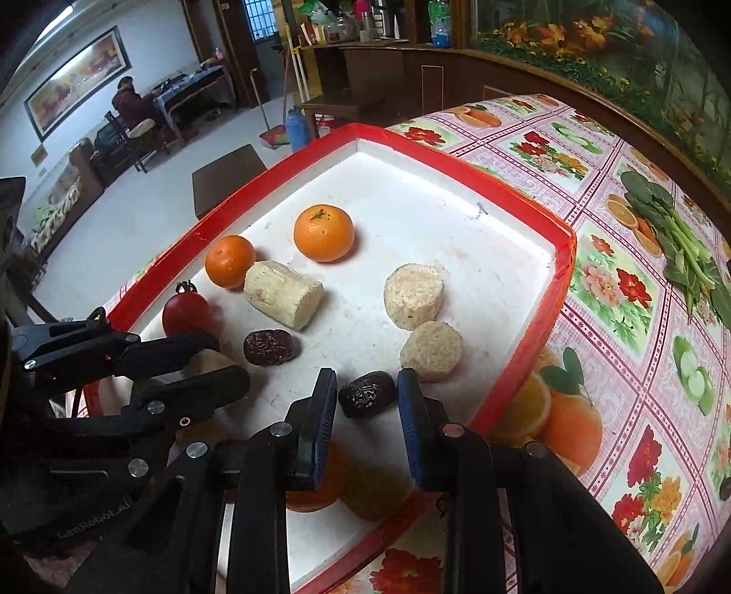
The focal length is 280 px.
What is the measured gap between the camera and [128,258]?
58.01 inches

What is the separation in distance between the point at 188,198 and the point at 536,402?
2.231 m

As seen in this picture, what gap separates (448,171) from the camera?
0.601ft

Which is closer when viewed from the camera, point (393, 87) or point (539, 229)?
point (539, 229)

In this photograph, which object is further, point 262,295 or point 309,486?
point 262,295

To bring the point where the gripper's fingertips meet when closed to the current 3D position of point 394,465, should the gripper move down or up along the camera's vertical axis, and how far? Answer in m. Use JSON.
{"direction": "down", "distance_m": 0.037}

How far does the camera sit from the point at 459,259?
16.6cm

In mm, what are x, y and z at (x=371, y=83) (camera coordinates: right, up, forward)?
(44, 1134, 1113)

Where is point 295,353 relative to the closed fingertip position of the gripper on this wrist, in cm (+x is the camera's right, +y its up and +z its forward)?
(-3.7, 1.1, 1.5)

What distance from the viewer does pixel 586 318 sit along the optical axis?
13.9 centimetres

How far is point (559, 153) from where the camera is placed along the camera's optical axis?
0.774 ft

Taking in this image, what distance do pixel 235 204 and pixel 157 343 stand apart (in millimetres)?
115

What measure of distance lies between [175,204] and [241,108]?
1.977m

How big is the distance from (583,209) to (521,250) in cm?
11.1

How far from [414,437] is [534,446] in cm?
3.8

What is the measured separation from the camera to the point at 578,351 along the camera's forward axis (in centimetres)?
13.0

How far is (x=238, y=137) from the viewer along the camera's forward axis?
6.900ft

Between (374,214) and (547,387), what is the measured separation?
0.156m

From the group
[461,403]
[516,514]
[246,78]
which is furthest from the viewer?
[246,78]

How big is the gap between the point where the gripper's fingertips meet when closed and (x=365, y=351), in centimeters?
1.8

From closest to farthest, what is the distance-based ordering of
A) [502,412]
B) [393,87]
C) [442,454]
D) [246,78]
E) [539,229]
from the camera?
[442,454] → [502,412] → [539,229] → [393,87] → [246,78]

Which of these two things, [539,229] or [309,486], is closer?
[309,486]

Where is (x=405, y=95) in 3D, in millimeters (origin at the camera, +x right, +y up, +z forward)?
(201, 996, 1052)

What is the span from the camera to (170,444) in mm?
75

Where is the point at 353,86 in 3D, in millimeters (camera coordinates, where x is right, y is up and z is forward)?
(-53, 1210, 1208)

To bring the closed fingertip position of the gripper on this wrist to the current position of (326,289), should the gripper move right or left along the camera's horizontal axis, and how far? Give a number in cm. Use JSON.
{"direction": "left", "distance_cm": 2.2}

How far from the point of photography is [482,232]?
0.176 meters
